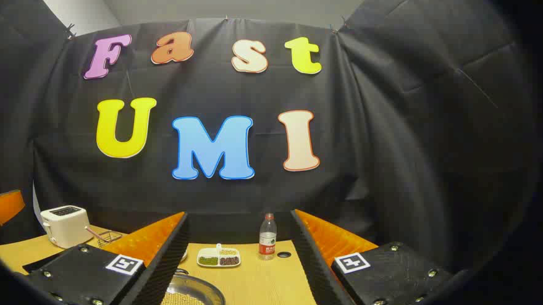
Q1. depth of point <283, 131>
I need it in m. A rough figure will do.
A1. Around 0.89m.

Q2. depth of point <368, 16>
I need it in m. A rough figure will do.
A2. Around 0.76m.

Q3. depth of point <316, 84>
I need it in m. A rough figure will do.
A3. Around 0.95m.

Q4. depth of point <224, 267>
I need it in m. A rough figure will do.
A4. Around 0.60m.

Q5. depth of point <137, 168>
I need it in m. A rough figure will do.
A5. Around 0.75m.

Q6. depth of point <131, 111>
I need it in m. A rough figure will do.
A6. Around 0.76m.

